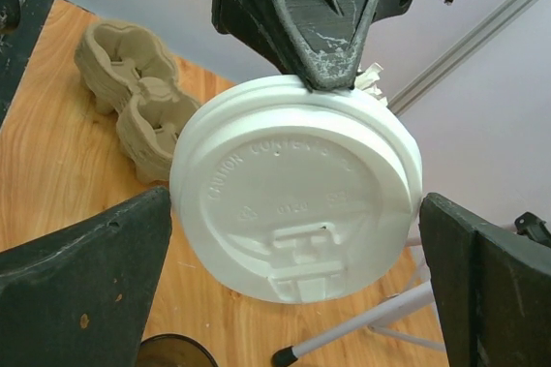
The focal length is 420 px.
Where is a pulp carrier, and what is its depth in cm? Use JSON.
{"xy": [133, 104], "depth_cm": 46.1}
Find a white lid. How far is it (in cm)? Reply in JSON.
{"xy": [292, 191], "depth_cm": 13.3}
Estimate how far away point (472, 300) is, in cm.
10.1
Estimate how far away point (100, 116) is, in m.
0.52
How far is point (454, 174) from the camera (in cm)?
82.5
